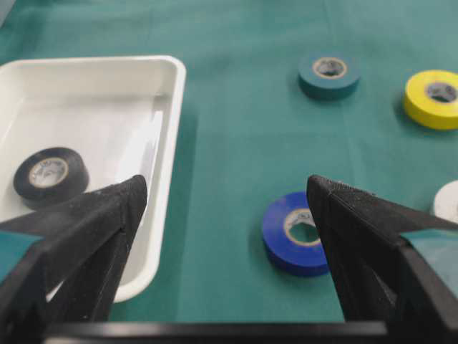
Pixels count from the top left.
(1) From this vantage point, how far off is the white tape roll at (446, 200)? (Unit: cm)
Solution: Depth: 39.9 cm.
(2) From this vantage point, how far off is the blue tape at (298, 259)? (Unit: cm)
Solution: Depth: 37.0 cm.
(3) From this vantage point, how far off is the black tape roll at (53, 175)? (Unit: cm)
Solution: Depth: 44.6 cm.
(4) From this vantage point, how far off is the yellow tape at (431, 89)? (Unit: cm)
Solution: Depth: 49.4 cm.
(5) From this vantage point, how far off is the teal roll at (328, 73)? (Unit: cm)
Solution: Depth: 53.1 cm.
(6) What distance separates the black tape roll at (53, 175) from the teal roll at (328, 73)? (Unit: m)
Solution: Somewhere around 0.324 m.
